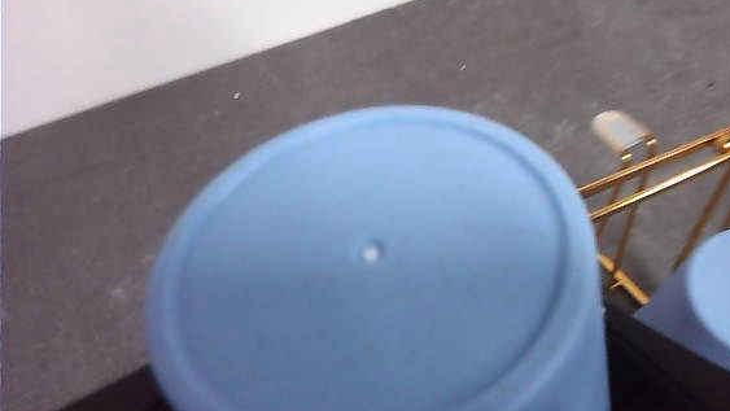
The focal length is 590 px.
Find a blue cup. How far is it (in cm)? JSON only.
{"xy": [376, 314], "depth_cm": 7.5}
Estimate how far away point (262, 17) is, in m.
0.573
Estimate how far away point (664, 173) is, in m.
0.483
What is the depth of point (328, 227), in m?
0.084
